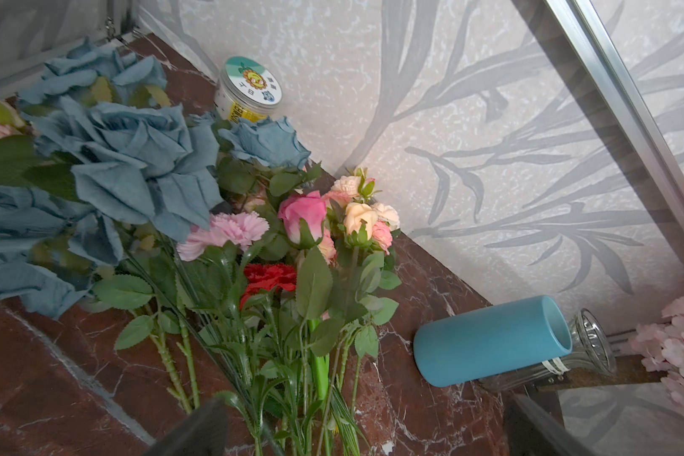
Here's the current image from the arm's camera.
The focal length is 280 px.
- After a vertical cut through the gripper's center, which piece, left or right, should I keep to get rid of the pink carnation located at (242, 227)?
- right
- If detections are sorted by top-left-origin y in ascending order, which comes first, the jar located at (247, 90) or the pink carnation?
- the jar
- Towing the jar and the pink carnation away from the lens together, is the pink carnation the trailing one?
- yes
